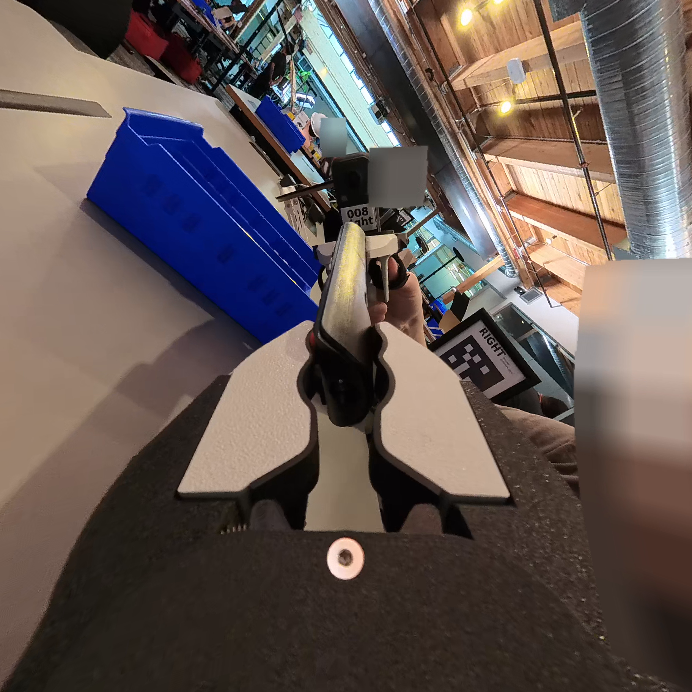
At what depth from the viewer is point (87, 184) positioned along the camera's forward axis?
0.336m

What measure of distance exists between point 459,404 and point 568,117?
403.7 centimetres

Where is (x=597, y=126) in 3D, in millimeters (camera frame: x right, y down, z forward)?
(2777, -2421, 3338)

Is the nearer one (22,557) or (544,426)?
(22,557)

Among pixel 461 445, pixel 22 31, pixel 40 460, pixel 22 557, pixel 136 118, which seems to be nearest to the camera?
pixel 461 445

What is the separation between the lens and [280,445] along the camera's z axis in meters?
0.072

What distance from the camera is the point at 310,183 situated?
1.763 m

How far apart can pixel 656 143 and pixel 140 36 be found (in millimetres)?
4662

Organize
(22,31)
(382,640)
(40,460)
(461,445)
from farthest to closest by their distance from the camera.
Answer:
1. (22,31)
2. (40,460)
3. (461,445)
4. (382,640)

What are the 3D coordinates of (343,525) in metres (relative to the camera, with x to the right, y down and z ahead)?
(-0.003, 0.201, 0.343)

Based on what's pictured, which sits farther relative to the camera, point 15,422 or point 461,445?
point 15,422

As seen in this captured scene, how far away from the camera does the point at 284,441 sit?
7.4cm

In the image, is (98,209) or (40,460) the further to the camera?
(98,209)

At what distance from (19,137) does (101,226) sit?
0.342ft

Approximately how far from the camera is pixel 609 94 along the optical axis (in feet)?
6.636

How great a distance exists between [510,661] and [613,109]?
125.78 inches

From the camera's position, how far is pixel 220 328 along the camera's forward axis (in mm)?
374

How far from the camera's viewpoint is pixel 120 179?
308 mm

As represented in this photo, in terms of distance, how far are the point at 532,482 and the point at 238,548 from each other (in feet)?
0.197

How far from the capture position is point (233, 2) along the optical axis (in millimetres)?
4093

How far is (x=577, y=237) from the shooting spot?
4347 millimetres

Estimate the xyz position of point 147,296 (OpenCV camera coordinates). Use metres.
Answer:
(-0.199, -0.049, 0.307)

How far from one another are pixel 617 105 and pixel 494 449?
10.249 feet
